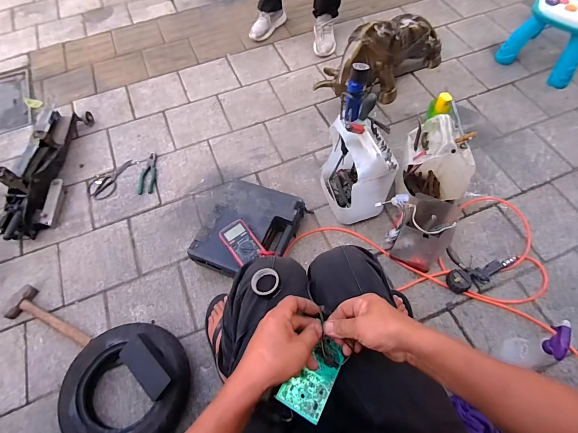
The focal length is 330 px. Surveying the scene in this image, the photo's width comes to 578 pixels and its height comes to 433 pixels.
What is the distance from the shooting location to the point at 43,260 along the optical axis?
45.16 inches

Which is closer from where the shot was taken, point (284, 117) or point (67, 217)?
point (67, 217)

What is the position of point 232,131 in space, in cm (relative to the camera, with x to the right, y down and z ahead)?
(-24.1, -36.2, 141.7)

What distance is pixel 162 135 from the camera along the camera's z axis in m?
1.399

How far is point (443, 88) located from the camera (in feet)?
4.727

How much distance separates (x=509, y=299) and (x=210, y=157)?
1.181 meters

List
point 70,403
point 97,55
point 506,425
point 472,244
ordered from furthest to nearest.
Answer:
point 97,55, point 472,244, point 70,403, point 506,425

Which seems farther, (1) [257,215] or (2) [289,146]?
(2) [289,146]

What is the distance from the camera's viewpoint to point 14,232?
113.1 cm

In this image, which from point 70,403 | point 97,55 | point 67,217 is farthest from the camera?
point 97,55

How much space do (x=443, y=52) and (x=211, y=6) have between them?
126.2 cm

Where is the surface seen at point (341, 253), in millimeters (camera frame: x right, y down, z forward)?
(100, 71, 620)

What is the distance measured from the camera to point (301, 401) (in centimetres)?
46.2

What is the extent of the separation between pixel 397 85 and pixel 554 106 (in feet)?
2.128

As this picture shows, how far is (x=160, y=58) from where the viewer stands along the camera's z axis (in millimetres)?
1653

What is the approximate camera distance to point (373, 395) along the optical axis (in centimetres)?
48.1

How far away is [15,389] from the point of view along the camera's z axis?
37.40 inches

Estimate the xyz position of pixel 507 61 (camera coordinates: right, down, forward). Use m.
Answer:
(0.993, -0.704, 1.492)

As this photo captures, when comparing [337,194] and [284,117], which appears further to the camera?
[284,117]

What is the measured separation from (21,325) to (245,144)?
3.191ft

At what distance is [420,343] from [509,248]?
875 millimetres

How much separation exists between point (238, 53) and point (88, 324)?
1352 millimetres

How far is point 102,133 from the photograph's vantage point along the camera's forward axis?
142.0 centimetres
